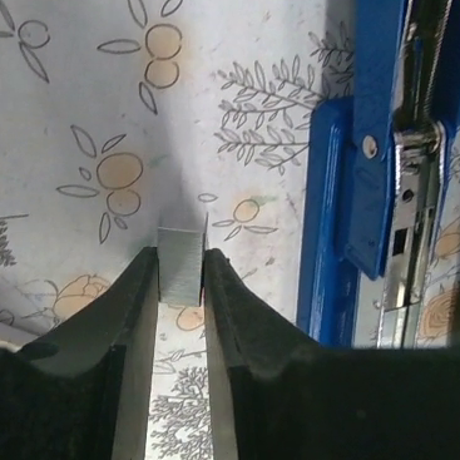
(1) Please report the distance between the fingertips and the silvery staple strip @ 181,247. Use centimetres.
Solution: 0.7 centimetres in a straight line.
